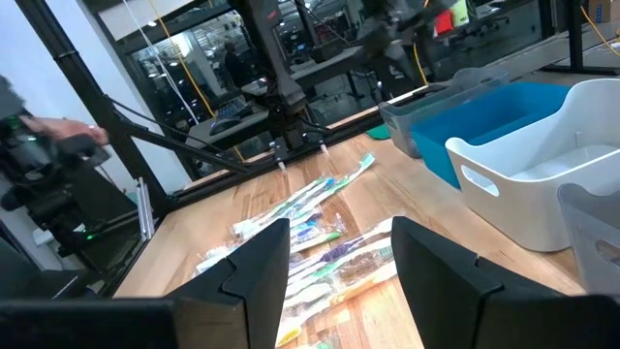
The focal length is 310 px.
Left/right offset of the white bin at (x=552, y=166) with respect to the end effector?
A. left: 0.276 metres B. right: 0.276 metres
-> B
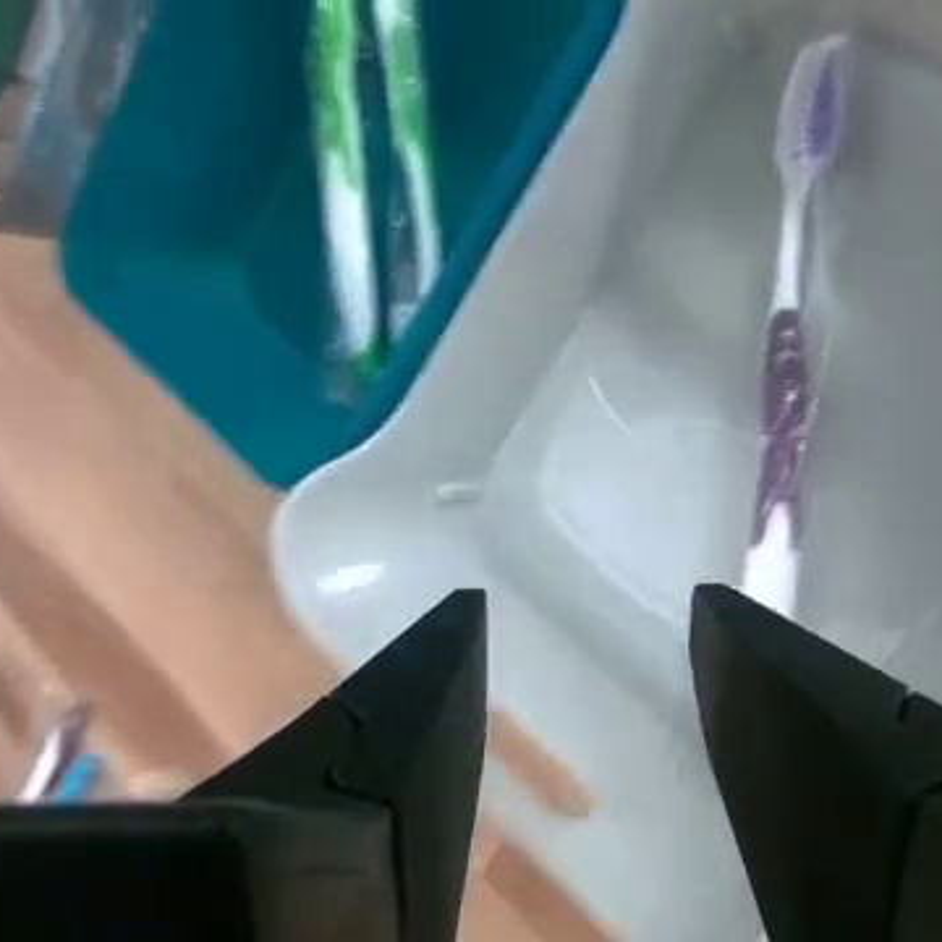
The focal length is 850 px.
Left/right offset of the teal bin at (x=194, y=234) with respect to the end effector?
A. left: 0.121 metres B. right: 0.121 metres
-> A
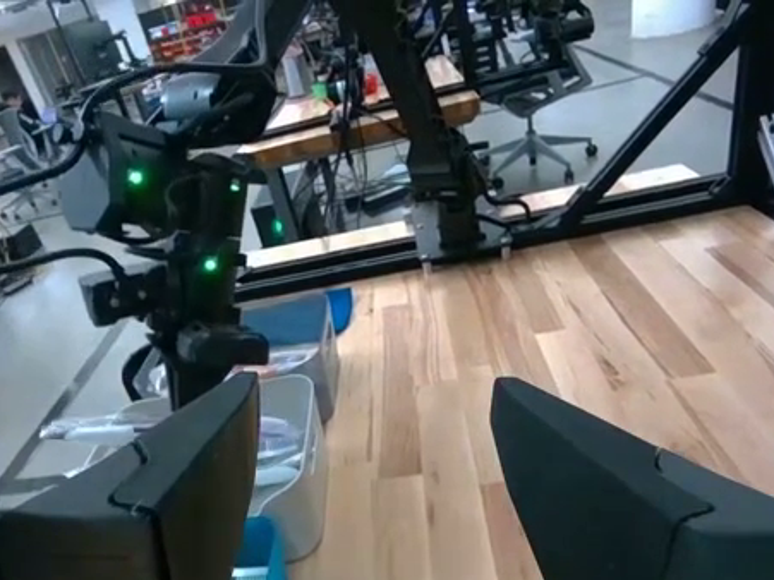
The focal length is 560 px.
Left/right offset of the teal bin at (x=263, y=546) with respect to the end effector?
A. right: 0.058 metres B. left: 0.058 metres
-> B
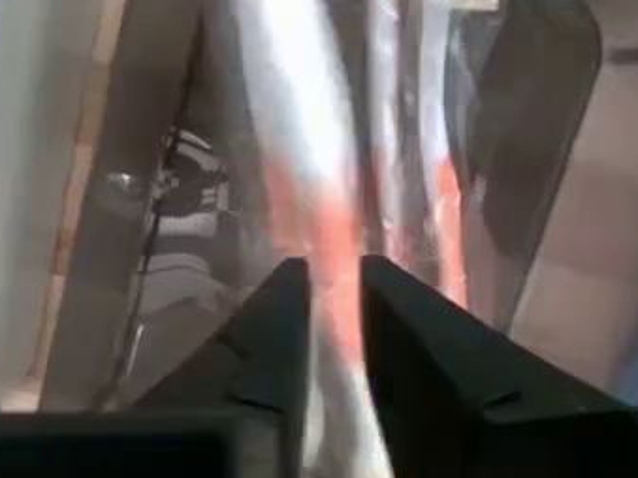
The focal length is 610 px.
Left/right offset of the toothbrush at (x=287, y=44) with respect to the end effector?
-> Left: 0.010 metres
